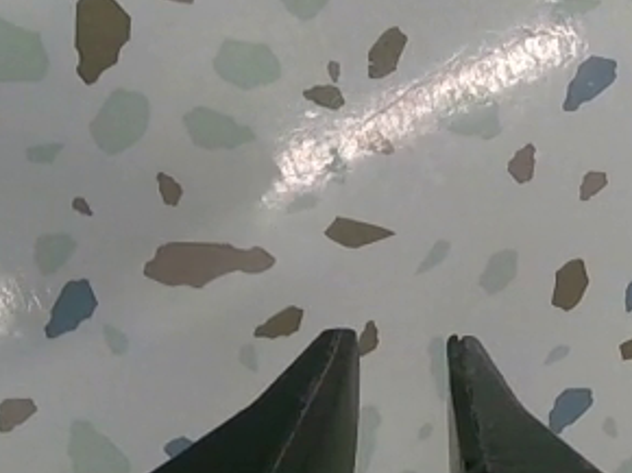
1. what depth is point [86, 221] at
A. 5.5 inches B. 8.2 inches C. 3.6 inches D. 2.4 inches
B.
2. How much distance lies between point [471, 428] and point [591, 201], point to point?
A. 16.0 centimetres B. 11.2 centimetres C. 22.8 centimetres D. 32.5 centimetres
A.
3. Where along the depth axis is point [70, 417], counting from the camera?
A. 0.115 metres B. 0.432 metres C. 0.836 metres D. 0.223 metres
D.
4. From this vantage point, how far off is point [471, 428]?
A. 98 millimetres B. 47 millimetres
A.
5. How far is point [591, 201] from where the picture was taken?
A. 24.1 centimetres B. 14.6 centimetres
A.
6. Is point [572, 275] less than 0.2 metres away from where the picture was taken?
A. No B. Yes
A.
